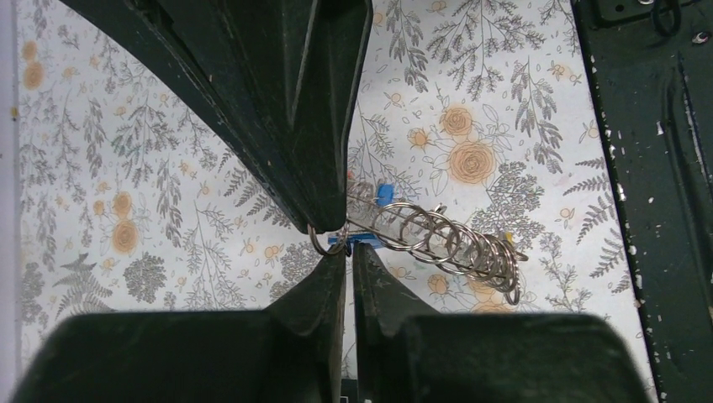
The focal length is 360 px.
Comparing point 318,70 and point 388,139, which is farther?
point 388,139

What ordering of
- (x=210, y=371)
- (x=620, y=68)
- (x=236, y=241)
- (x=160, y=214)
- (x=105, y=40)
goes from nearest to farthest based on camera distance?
(x=210, y=371), (x=620, y=68), (x=236, y=241), (x=160, y=214), (x=105, y=40)

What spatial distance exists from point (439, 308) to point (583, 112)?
21.5cm

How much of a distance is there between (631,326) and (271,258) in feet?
1.083

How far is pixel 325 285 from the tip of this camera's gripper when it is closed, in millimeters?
55

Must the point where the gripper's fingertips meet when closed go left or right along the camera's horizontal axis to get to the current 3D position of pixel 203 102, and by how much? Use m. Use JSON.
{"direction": "left", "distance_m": 0.040}

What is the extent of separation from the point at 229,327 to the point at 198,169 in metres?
0.426

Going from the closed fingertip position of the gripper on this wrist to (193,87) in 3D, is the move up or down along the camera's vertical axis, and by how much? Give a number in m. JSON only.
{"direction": "up", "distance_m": 0.050}

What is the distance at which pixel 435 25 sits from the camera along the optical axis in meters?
0.355

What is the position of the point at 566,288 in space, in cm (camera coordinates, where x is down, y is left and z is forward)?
(7.1, -17.7, 30.5)

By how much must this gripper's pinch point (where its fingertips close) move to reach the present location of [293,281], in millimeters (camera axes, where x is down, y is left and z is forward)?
(60, 65, 224)

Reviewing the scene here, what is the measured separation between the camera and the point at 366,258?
117mm

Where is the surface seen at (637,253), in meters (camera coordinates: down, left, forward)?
(0.040, -0.228, 0.292)

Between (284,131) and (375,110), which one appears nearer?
(284,131)

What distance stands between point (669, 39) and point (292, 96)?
13.93 inches

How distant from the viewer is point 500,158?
0.328 m

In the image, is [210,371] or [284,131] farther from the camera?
[284,131]

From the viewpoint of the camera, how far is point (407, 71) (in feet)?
1.178

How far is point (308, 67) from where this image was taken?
0.349 ft

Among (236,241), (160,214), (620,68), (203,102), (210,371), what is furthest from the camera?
(160,214)

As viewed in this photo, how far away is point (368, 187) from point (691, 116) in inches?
10.77

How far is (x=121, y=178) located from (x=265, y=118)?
0.447 meters

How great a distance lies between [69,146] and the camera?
1.571ft

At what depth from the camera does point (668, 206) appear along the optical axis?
0.946 ft

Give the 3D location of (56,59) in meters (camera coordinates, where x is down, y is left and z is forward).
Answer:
(-0.205, 0.421, 0.500)

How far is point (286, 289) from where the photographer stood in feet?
1.230

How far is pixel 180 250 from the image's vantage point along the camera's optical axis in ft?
1.363
